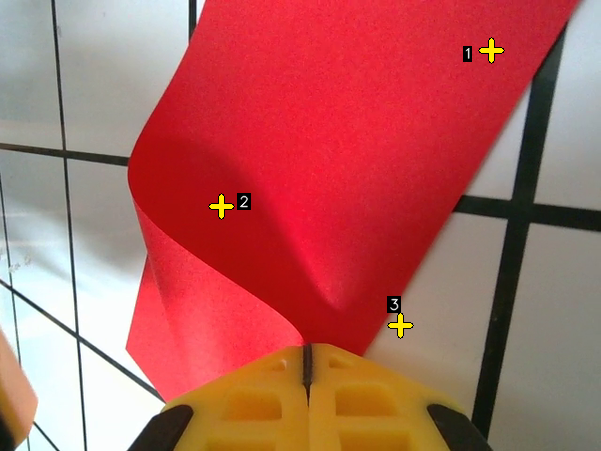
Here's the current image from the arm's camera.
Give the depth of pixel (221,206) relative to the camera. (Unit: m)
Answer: 0.111
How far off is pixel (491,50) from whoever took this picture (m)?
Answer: 0.071
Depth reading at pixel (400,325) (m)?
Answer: 0.091
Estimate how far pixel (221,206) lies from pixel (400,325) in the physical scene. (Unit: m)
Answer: 0.061
